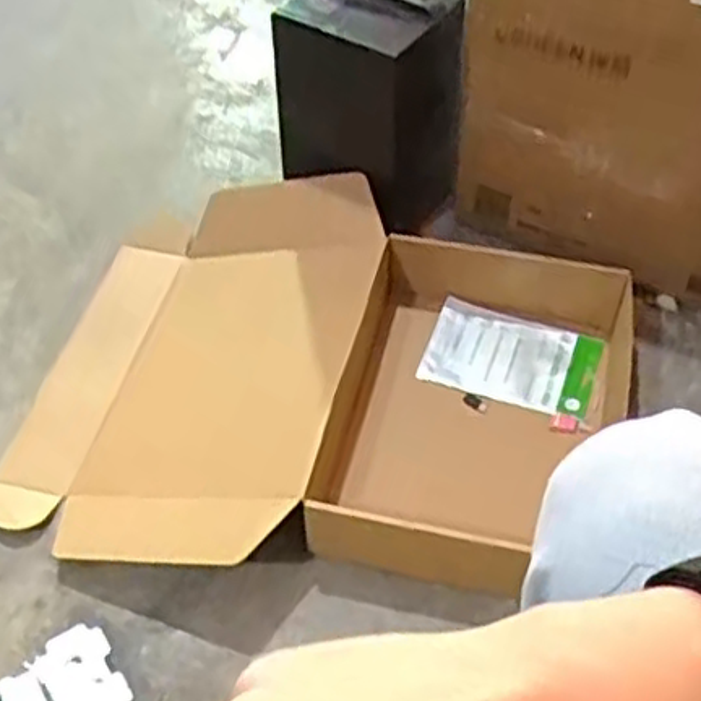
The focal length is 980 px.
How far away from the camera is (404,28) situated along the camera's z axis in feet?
3.285

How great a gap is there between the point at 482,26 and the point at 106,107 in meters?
0.589

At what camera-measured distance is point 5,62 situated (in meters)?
1.399

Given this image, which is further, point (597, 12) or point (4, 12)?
point (4, 12)

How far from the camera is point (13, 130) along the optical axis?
4.373 feet

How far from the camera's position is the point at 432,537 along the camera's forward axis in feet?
2.784

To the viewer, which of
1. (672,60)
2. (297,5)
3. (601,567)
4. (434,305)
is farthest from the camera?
(434,305)

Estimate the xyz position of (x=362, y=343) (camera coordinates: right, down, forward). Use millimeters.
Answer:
(12, -7, 988)

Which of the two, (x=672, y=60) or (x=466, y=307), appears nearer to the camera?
(x=672, y=60)

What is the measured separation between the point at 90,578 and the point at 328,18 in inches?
23.88

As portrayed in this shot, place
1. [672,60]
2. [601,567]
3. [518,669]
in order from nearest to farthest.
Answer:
[518,669]
[601,567]
[672,60]

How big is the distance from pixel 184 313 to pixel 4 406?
0.218m

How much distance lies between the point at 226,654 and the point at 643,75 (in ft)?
2.184

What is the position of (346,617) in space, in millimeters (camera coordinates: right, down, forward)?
(-4, 237, 863)

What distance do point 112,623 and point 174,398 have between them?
271mm

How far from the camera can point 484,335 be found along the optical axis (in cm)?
111.5

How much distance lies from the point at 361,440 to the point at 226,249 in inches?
13.14

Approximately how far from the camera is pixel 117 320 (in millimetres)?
1100

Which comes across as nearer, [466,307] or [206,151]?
[466,307]

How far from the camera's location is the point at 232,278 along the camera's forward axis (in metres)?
1.114

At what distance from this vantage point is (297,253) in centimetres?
111.3

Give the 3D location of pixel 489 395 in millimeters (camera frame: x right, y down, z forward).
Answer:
(149, 48, 1058)

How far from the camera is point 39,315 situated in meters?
1.110
